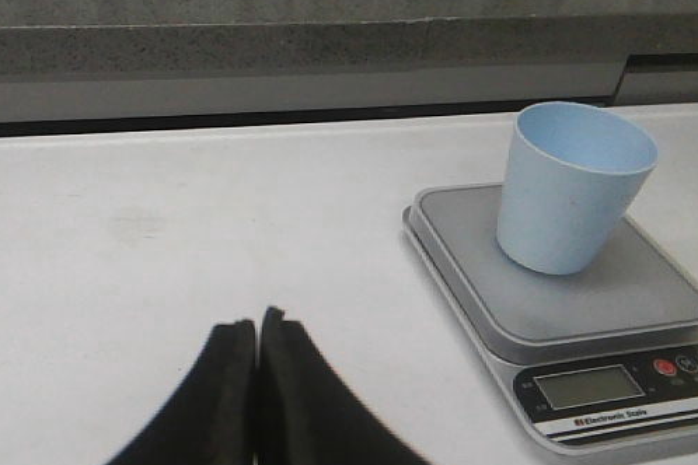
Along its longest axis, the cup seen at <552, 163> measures 9.9 centimetres.
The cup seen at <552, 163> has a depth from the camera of 36.5 centimetres.
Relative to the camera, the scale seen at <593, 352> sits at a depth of 38.4 centimetres.
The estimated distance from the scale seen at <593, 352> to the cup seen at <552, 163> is 11.0 centimetres.
